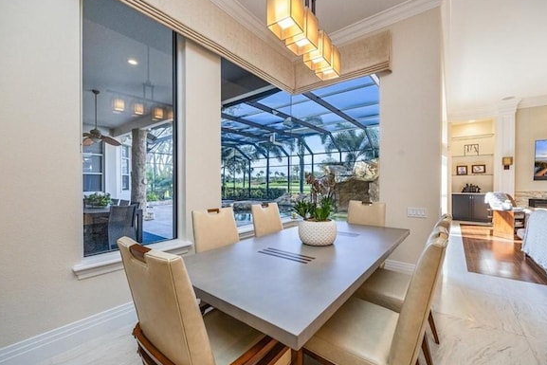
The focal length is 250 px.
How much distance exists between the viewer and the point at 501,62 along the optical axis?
4.43 m

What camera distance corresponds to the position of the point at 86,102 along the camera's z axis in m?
2.07

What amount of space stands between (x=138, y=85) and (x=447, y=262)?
183 inches

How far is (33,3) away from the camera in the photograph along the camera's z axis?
174 centimetres

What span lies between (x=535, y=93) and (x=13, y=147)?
30.2 ft

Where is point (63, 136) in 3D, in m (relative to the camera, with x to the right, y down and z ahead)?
(-1.51, -0.33, 1.83)

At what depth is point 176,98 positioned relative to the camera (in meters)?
2.69

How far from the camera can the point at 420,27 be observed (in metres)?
3.03

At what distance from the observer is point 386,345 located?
1.11m

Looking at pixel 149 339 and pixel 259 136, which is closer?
pixel 149 339

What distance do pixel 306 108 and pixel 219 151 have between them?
8.00 ft

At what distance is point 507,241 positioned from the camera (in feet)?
15.8

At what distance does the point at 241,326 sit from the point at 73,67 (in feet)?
7.10

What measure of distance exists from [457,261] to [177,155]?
4213 millimetres

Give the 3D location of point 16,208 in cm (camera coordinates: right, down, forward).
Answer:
(-166, 17, 164)

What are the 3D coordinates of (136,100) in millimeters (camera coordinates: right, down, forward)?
(-1324, -790, 2465)

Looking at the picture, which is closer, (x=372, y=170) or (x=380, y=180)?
(x=380, y=180)

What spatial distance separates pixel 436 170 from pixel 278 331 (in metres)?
2.89

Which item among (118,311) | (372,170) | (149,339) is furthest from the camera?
(372,170)

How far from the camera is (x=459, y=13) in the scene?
321cm

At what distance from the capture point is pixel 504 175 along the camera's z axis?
6387 millimetres

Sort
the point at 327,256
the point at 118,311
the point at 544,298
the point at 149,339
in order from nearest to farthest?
the point at 149,339
the point at 327,256
the point at 118,311
the point at 544,298

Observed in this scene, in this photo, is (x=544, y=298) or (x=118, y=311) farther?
(x=544, y=298)
